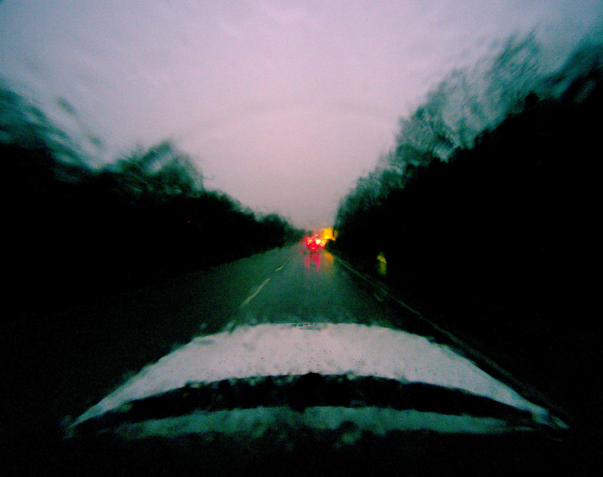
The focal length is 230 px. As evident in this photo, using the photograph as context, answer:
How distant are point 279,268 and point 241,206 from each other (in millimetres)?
26556

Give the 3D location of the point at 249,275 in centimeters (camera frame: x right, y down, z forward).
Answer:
(-246, 164, 977)

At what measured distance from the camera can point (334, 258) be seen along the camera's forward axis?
2261 inches

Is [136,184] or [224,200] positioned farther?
[224,200]

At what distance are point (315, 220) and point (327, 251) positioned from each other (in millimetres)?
8436

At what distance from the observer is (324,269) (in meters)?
57.4

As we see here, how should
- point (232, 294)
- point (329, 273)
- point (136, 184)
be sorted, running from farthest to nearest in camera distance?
point (329, 273) → point (136, 184) → point (232, 294)

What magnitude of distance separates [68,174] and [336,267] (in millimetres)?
51461

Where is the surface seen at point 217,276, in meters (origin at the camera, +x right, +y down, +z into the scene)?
(-3.75, 1.63, 9.57)

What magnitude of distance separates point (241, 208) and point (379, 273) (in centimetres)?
2834

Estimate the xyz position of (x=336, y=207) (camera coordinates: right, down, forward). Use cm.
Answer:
(770, -740, 5681)

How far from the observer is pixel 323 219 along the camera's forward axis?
57674 millimetres

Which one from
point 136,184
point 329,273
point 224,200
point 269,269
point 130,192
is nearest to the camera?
point 269,269

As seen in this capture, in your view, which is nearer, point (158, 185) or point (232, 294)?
point (232, 294)

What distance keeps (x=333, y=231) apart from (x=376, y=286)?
5061cm

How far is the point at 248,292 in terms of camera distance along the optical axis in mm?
6643

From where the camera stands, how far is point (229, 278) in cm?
918

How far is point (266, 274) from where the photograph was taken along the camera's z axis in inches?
393

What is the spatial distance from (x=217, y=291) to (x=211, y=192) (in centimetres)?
2246

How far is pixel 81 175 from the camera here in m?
11.4

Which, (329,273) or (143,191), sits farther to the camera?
(329,273)

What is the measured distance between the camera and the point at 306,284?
7.64 meters

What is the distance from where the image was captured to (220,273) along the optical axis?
10282 mm
